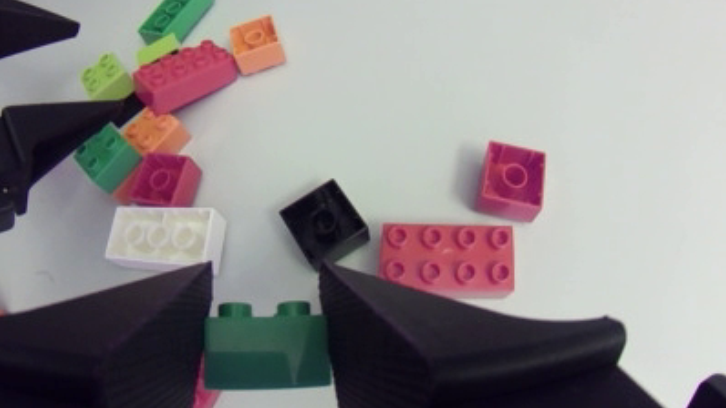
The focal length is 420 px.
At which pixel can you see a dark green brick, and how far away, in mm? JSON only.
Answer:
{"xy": [265, 350], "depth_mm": 103}

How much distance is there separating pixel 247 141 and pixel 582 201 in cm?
20.1

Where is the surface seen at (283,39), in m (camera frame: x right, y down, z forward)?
(-0.054, -0.118, 0.276)

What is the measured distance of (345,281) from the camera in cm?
9.2

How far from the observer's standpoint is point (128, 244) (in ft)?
0.654

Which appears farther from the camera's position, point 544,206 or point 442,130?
point 442,130

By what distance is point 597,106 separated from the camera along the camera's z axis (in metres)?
0.231

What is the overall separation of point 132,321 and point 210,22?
0.304 metres

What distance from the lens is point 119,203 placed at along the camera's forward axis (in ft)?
0.769

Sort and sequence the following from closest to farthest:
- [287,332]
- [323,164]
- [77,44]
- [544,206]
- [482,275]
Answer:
[287,332], [482,275], [544,206], [323,164], [77,44]

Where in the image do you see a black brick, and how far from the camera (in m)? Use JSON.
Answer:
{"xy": [325, 215], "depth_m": 0.200}

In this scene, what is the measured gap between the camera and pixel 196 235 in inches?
7.79

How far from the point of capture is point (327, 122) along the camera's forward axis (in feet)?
0.795

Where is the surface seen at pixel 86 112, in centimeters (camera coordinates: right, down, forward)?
(-13.3, -4.4, 16.6)

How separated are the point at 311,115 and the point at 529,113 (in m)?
0.134

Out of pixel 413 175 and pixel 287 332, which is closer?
pixel 287 332

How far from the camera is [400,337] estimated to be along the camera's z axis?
0.201ft

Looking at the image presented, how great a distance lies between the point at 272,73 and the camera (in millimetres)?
263

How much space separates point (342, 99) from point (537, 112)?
12.2cm
